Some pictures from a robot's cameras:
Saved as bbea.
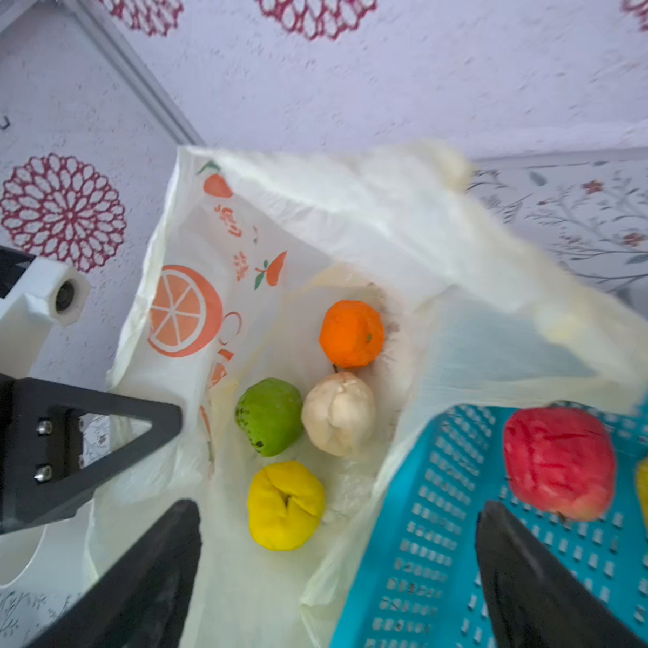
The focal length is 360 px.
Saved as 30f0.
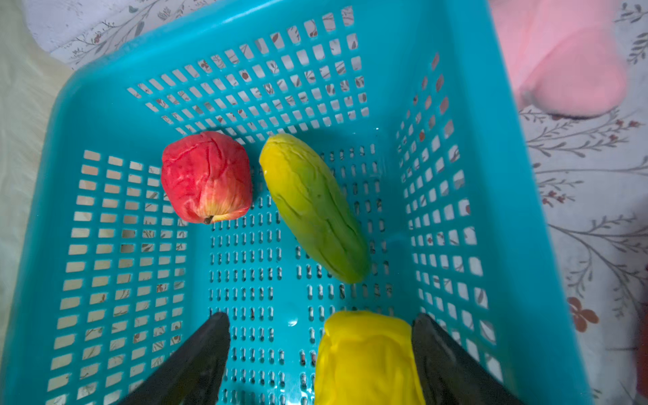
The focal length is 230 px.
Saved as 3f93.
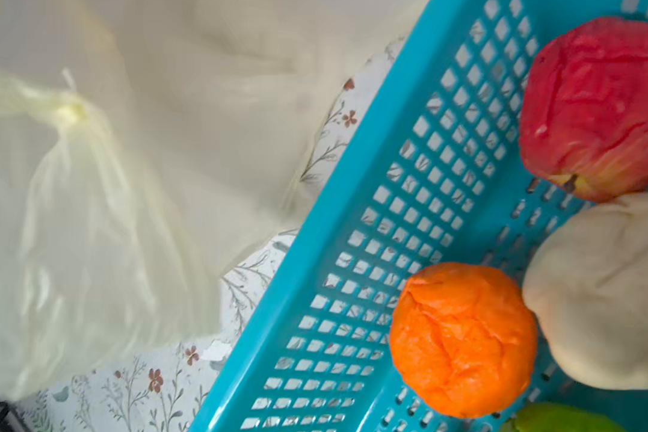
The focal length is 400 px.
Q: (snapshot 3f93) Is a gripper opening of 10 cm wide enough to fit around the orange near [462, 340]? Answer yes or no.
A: Yes
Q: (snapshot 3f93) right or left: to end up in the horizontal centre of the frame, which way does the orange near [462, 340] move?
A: Left
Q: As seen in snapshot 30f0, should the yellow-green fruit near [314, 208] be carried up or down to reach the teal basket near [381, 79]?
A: Up
